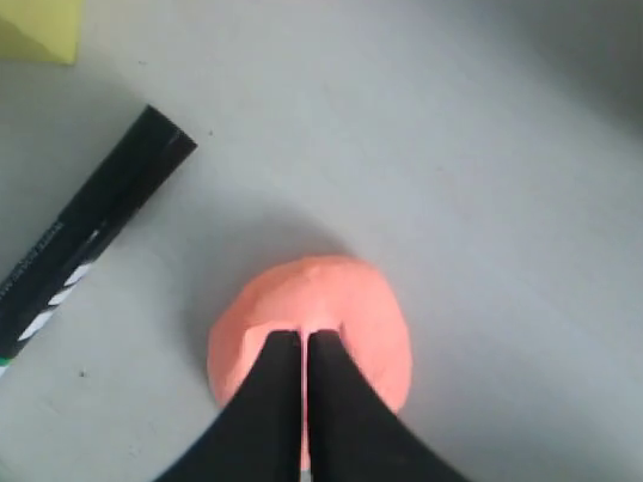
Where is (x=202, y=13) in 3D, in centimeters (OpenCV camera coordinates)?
(-3.3, -6.3, 15.9)

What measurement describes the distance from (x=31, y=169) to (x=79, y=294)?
3.8 cm

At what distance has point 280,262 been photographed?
0.523ft

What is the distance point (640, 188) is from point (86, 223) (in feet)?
0.464

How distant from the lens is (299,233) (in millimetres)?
159

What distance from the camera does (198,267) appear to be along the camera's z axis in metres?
0.160

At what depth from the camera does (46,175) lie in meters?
0.162

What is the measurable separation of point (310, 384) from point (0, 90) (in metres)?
0.126

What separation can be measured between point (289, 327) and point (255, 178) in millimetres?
42

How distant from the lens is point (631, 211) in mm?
156

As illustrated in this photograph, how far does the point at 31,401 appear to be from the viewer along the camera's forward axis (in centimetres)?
16.3

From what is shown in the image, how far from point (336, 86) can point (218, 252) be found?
0.182ft

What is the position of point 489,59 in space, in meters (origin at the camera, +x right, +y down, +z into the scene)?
(0.044, -0.048, 0.157)

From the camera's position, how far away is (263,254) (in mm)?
160

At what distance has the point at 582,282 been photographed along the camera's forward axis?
0.514ft

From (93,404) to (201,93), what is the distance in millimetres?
90

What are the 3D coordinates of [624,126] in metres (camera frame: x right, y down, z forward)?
(0.078, -0.030, 0.156)

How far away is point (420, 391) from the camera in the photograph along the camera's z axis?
0.158 m
